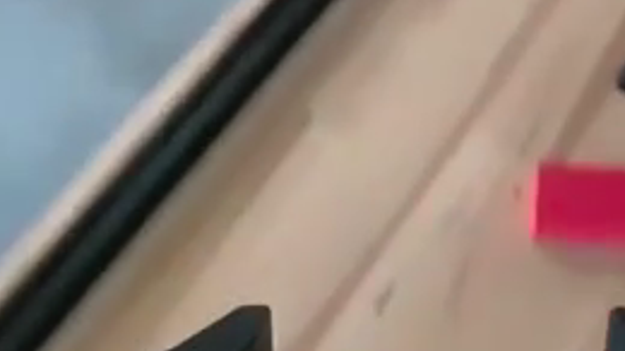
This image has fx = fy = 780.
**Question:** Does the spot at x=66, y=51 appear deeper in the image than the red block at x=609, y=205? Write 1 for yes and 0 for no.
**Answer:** 1

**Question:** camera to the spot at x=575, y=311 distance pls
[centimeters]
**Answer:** 30.1cm

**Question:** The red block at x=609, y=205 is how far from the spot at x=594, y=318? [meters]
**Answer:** 0.046m

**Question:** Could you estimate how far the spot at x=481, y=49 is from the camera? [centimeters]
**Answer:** 37.1cm

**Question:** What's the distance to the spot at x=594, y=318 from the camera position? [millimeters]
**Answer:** 298mm

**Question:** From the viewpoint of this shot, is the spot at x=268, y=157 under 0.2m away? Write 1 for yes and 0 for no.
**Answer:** 0

